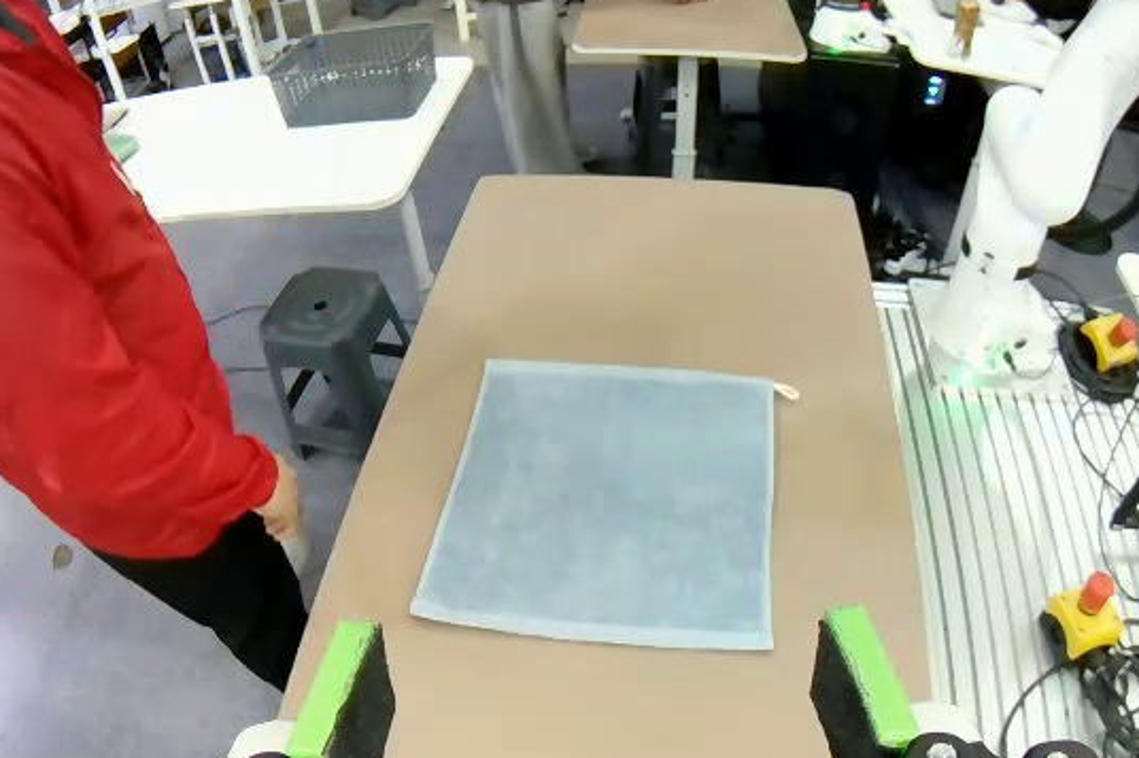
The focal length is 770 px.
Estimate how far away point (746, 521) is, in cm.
76.6
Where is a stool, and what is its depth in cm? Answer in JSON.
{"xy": [338, 315], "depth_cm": 166.9}
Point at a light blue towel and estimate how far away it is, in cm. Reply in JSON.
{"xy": [615, 506], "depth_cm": 78.2}
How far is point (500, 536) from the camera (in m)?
0.764
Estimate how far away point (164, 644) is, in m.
1.608
